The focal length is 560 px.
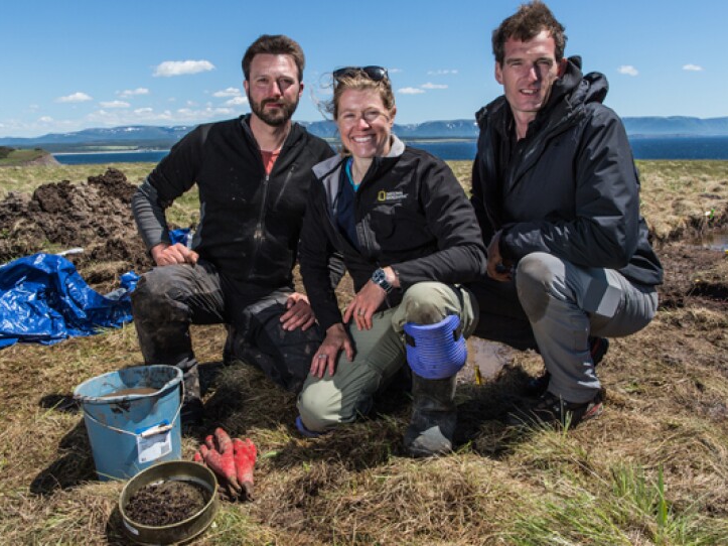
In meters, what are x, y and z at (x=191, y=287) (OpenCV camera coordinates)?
(-1.16, 0.10, 3.73)

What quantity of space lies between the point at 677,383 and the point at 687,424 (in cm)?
79

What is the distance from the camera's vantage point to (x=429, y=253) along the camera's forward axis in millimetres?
3294

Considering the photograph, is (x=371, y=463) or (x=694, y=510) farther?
(x=371, y=463)

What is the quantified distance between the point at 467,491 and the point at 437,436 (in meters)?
0.45

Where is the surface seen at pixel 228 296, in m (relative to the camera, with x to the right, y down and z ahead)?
(-1.00, 0.17, 4.08)

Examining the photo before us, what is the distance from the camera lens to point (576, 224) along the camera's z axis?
296cm

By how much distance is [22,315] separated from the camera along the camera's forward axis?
4.75 m

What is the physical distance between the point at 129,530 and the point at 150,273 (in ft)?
5.90

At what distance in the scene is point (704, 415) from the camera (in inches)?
131

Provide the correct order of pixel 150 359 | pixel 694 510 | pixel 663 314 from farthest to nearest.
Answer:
pixel 663 314 > pixel 150 359 > pixel 694 510

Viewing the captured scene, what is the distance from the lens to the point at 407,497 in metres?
2.47

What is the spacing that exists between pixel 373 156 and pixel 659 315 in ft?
11.7

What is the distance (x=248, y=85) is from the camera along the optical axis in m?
4.08

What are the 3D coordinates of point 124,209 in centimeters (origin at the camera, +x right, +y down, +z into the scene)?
(-435, -116, 999)

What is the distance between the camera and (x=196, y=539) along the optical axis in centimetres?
229

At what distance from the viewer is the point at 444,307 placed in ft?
9.43

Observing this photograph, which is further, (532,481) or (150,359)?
(150,359)

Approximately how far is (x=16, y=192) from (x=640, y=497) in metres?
10.4

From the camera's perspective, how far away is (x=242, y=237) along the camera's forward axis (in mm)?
3970

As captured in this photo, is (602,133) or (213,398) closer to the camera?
(602,133)

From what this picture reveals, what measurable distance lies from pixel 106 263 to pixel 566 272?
5900 mm

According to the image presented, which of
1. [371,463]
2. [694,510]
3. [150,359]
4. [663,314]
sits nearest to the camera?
[694,510]
